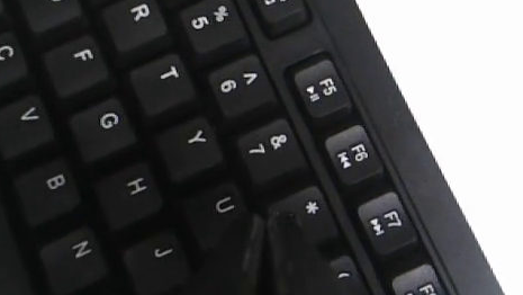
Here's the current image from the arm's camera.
how to center the jaws on the keyboard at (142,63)? left or right, up or down, how much
(Unit: cm) No need to be exact.
Answer:
Left: 3 cm and up: 4 cm.
How far forward of the tool tip is the keyboard, along the tool axis? (Unit: cm) No need to be exact.
Answer:
5 cm.
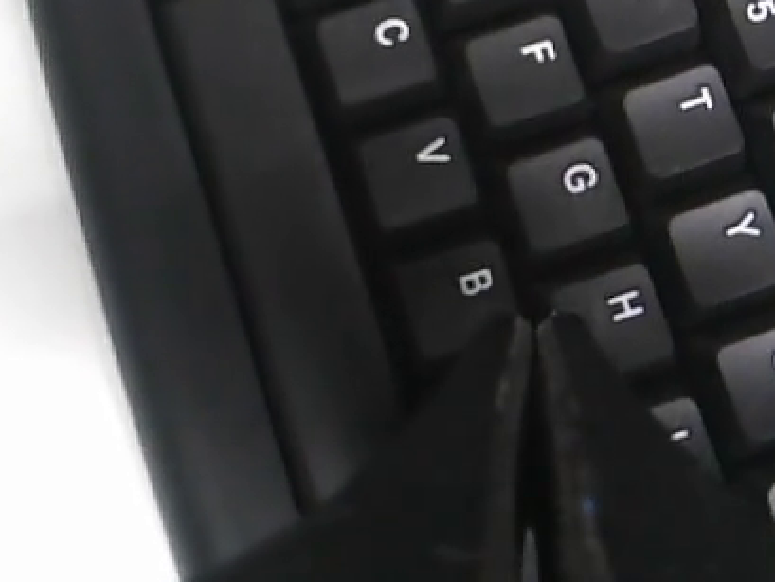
how to center the jaws on the keyboard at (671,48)? left or right, up or down, how much
(Unit: cm) No need to be exact.
Answer:
Right: 2 cm and up: 4 cm.
How far forward of the tool tip is the keyboard, along the tool axis? (Unit: cm) No need to be exact.
Answer:
3 cm.
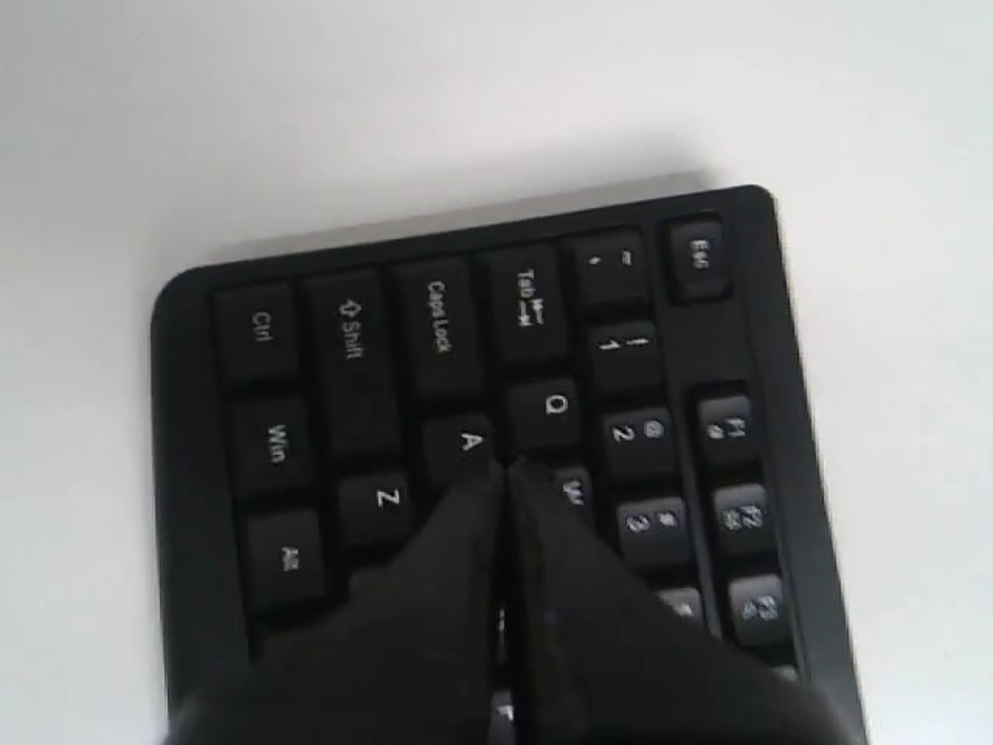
How far forward of the tool tip is the keyboard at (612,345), along the tool axis? (Unit: cm) No need to be exact.
Answer:
5 cm.
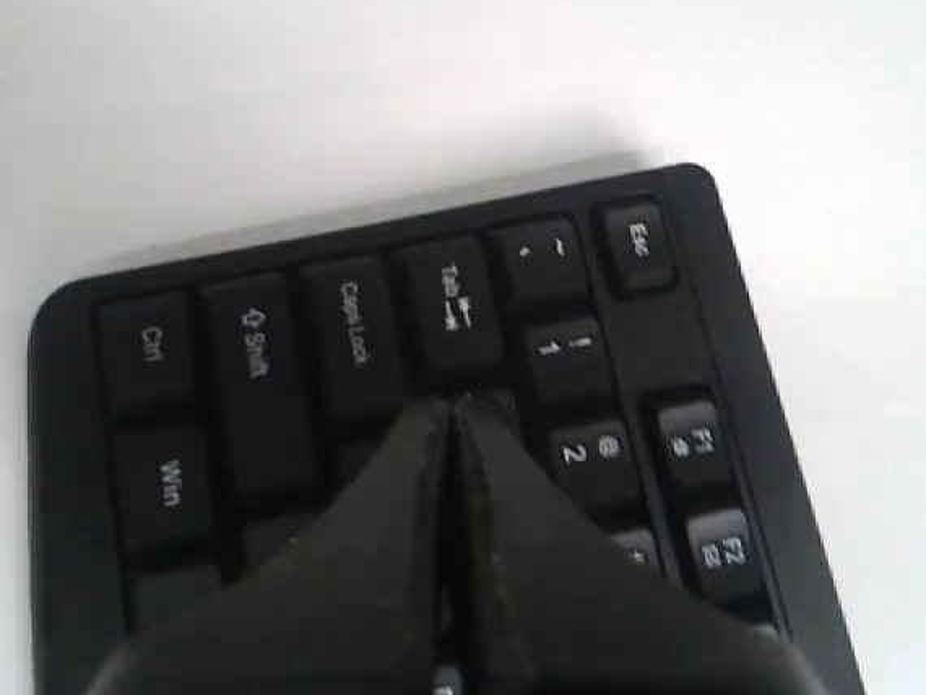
How far forward of the tool tip is the keyboard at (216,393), along the tool axis? (Unit: cm) No need to be exact.
Answer:
3 cm.
